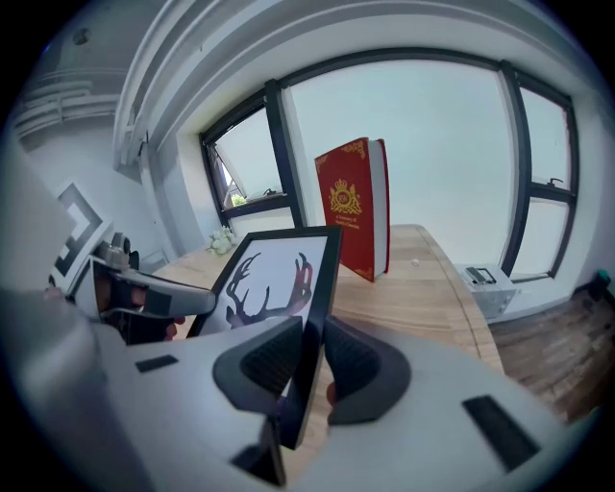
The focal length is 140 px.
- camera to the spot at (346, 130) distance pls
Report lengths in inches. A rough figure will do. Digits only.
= 30
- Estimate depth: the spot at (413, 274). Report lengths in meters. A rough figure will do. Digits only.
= 0.27
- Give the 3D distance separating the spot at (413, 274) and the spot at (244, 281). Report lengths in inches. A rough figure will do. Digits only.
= 13
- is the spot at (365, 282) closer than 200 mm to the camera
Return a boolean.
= False
